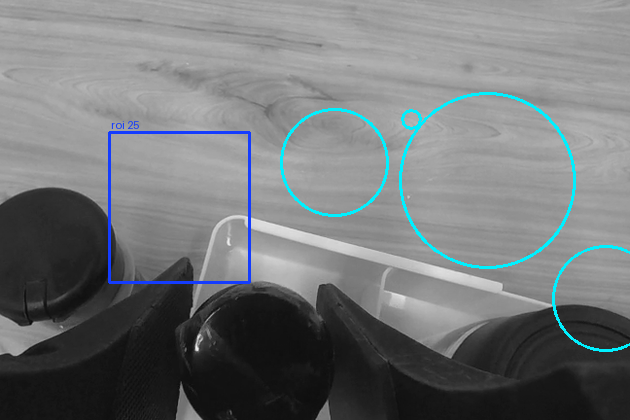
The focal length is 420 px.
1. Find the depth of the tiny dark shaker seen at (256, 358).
9.7 cm
